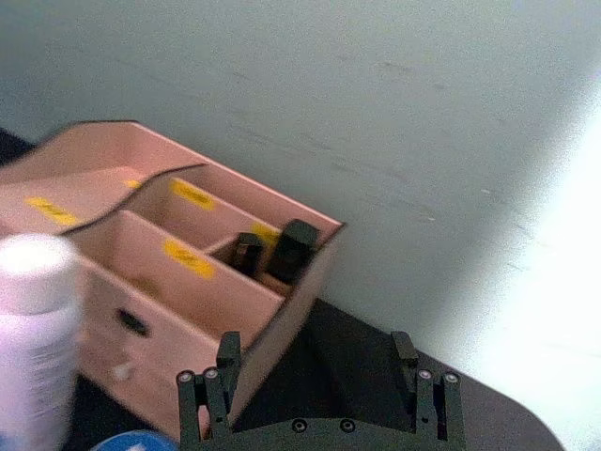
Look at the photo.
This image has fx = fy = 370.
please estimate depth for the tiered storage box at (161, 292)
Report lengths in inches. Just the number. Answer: 12.5
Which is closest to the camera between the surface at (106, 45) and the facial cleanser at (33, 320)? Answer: facial cleanser at (33, 320)
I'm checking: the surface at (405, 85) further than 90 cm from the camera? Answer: No
